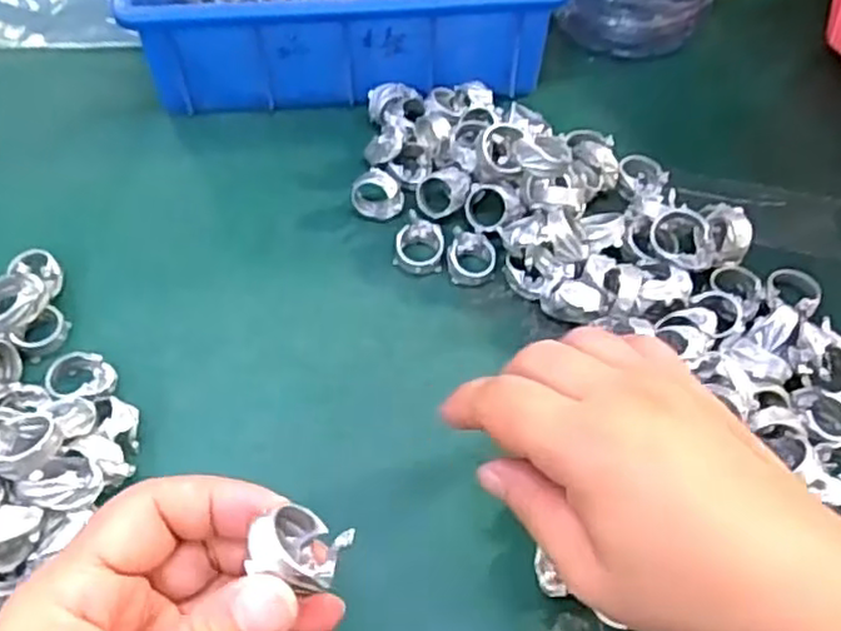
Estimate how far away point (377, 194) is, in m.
0.386
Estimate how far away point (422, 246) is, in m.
0.376
